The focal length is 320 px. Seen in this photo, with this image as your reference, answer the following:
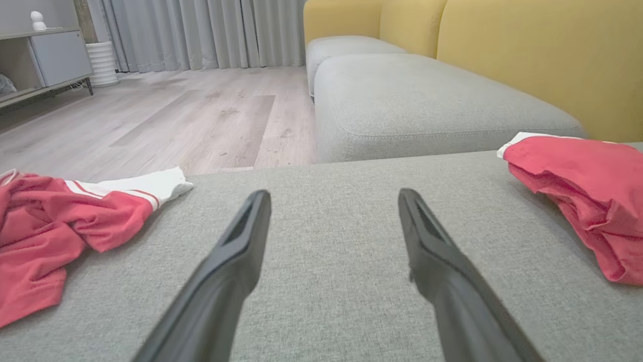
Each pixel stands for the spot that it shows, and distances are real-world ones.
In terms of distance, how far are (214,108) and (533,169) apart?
205.1 cm

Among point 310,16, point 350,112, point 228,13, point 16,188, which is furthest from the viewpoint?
point 228,13

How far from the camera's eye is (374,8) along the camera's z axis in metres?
2.56

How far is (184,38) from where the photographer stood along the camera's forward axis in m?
3.37

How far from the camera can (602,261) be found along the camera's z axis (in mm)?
213

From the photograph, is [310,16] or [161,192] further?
[310,16]

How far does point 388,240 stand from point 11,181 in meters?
0.31

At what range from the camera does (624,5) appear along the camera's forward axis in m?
0.60

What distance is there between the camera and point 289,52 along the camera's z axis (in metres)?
3.49

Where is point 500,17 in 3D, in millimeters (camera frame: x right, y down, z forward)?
(594, -544, 1019)

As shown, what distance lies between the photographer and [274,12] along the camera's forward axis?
3.31 meters

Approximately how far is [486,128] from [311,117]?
128.5 centimetres

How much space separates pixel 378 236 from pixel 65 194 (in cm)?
26.5

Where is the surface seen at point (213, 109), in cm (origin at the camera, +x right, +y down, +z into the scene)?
(-68.2, -45.4, 204.9)

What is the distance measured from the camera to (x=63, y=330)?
207 millimetres

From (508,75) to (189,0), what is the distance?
329.7cm

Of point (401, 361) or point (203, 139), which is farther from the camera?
point (203, 139)

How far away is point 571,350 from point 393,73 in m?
0.92

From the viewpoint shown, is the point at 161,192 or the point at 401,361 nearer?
the point at 401,361

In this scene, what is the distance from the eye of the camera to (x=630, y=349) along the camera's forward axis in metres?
0.17

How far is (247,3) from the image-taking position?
3257 mm

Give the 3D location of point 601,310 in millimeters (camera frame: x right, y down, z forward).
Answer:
(177, 82, 192)

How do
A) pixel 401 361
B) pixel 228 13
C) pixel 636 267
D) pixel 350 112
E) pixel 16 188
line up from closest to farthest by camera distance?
pixel 401 361
pixel 636 267
pixel 16 188
pixel 350 112
pixel 228 13
